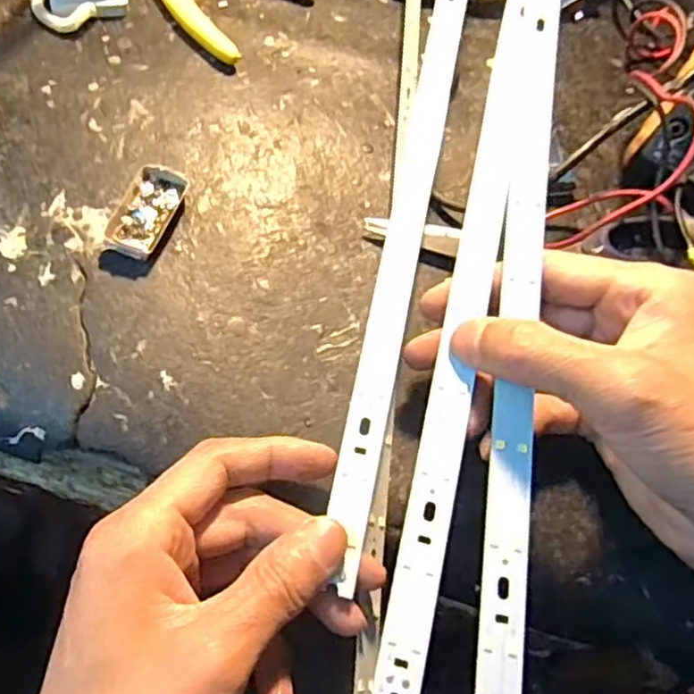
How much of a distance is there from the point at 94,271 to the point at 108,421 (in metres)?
0.073

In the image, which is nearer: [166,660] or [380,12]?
[166,660]

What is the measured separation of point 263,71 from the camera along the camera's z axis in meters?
0.361

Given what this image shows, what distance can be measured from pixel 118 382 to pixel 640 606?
0.763ft

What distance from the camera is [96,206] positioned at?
30.5 cm

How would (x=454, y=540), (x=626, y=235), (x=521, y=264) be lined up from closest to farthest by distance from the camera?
(x=454, y=540)
(x=521, y=264)
(x=626, y=235)

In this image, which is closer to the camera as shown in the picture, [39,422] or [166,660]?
[166,660]

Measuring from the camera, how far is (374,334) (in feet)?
0.923

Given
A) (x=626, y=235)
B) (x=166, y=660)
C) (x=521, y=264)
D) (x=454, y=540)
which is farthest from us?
(x=626, y=235)

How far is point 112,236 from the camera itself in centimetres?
29.3

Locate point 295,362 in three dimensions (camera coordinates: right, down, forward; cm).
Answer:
(-2.6, 0.6, 30.0)

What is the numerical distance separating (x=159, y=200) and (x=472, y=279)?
0.496 feet

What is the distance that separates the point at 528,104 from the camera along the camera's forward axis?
0.973 feet

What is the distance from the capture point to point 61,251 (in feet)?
0.960

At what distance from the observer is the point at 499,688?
23.7 centimetres

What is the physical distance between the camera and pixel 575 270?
272 millimetres

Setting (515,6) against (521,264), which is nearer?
(521,264)

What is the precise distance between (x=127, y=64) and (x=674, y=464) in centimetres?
31.9

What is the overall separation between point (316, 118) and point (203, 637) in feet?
0.871

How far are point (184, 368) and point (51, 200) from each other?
112 millimetres

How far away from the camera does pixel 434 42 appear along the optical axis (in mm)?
336

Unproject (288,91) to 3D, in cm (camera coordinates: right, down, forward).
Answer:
(-3.4, -14.4, 35.8)

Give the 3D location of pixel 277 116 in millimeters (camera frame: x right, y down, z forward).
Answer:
(-40, -127, 349)
